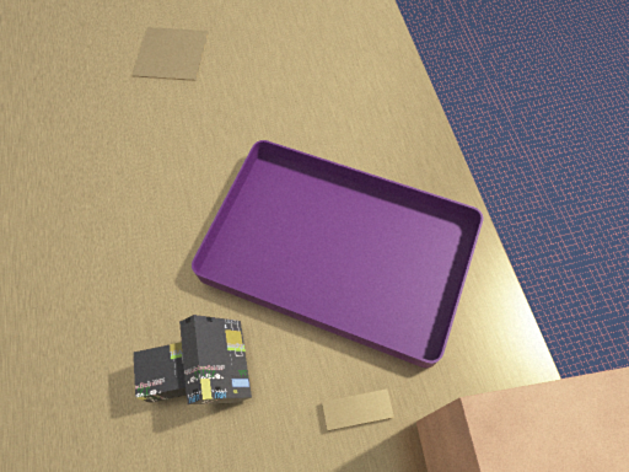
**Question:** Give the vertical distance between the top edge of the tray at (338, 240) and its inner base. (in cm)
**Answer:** About 3 cm.

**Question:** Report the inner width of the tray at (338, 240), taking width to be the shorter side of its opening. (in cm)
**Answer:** About 22 cm.

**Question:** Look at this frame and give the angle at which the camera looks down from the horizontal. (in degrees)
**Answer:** About 66 deg.

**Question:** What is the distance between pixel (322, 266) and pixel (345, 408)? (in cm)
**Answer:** About 19 cm.

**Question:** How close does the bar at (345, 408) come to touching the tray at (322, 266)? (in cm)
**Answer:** About 4 cm.

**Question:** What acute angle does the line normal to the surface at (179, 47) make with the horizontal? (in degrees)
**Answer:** About 90 deg.

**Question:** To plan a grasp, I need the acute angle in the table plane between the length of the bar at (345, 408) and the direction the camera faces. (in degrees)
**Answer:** About 83 deg.

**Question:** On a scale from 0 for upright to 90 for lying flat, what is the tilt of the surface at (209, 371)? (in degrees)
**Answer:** About 35 deg.

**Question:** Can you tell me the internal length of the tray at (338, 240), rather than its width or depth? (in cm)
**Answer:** About 33 cm.

